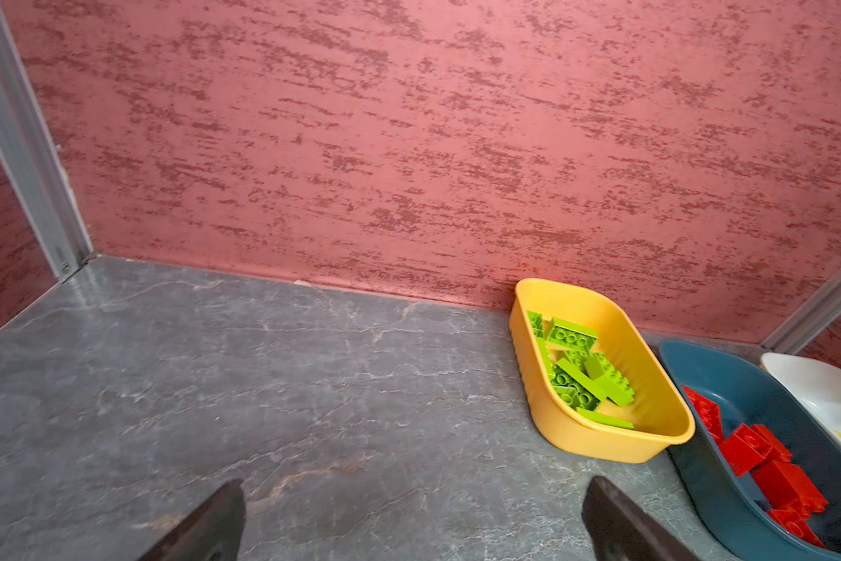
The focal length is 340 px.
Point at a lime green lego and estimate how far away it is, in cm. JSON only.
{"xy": [602, 371], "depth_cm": 41.7}
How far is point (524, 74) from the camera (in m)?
0.386
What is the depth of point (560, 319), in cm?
54.3
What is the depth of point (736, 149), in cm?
44.7
